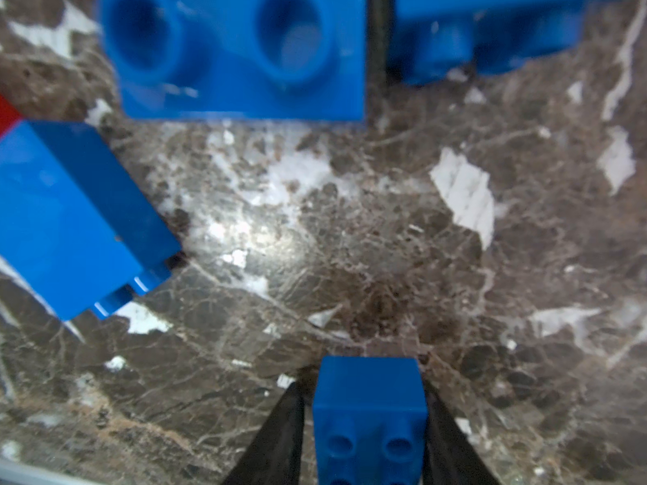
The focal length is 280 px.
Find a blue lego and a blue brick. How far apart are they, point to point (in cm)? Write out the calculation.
Blue lego: at (370, 398), depth ≈ 7.7 cm
Blue brick: at (59, 210), depth ≈ 6.5 cm
Difference in the image plane ≈ 8.8 cm
Depth difference = 7.7 - 6.5 = 1.2 cm
Distance = sqrt(difference in the image plane^2 + depth difference^2) = sqrt(8.8^2 + 1.2^2) = 8.9 cm
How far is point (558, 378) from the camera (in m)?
0.093
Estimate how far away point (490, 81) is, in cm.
6.7
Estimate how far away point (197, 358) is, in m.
0.097
